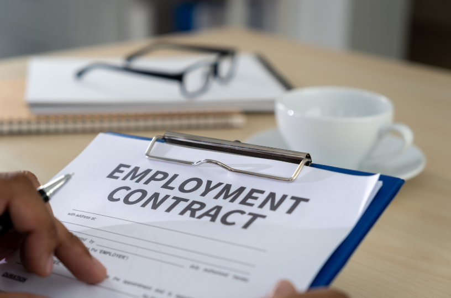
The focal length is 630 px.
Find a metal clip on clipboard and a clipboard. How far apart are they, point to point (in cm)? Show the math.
Metal clip on clipboard: at (231, 149), depth: about 48.5 cm
Clipboard: at (299, 160), depth: about 46.9 cm
Offset in the image plane: about 5.0 cm
Depth offset = 48.5 - 46.9 = 1.6 cm
Straight-line distance = sqrt(offset in the image plane^2 + depth offset^2) = sqrt(5.0^2 + 1.6^2) = 5.2 cm
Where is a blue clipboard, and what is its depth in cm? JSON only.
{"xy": [356, 231], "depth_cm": 42.2}
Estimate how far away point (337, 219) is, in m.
0.430
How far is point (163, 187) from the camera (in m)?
0.470
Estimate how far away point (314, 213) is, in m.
0.437
